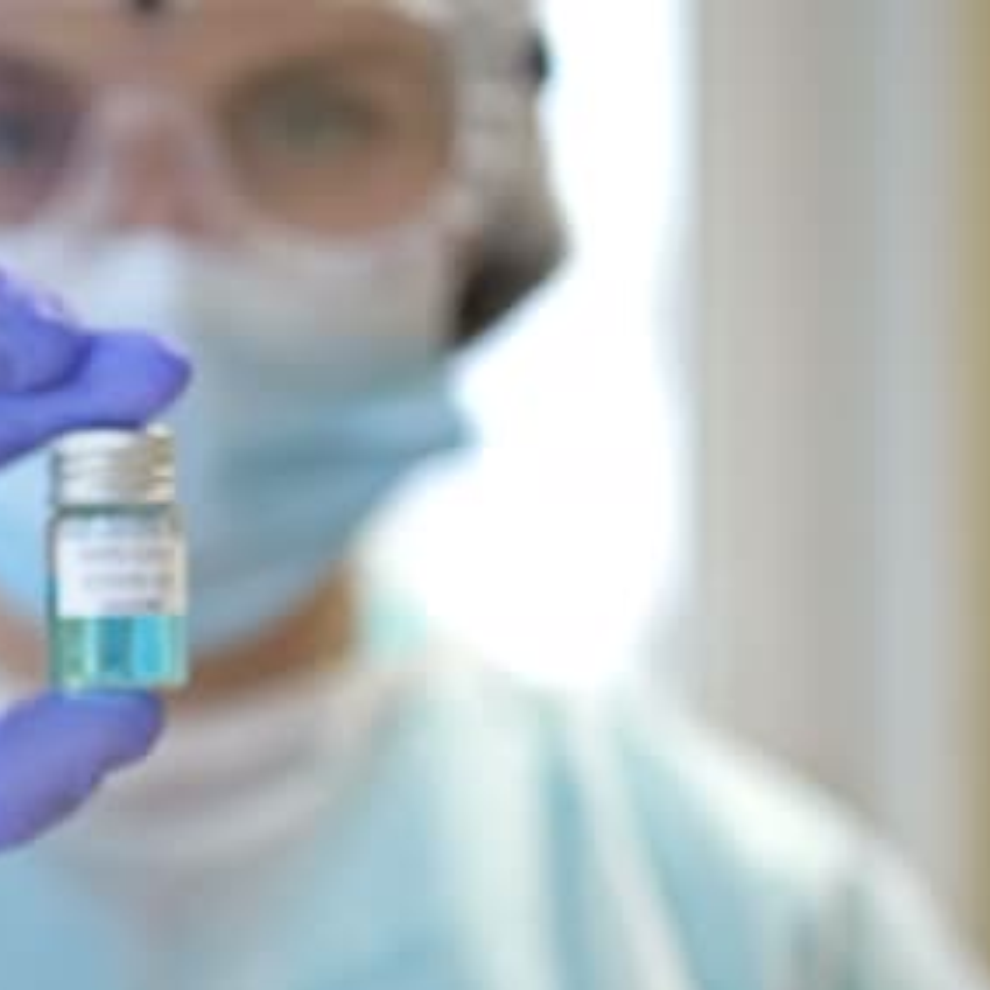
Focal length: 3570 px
Not the pixel distance, the real one: how far is the vial label seen at (117, 571) from the face mask seen at (246, 407)? Measure in mm. My estimate is 232mm.
i need the depth for the face mask seen at (246, 407)
Measure in mm. It's about 835mm away.
Of the small glass vial seen at (117, 564) and the surface at (760, 984), which has the smaller depth? the small glass vial seen at (117, 564)
When you look at this picture and think about how far things are from the camera, which would you say is nearer, the vial label or the surface at (264, 666)? The closer one is the vial label.
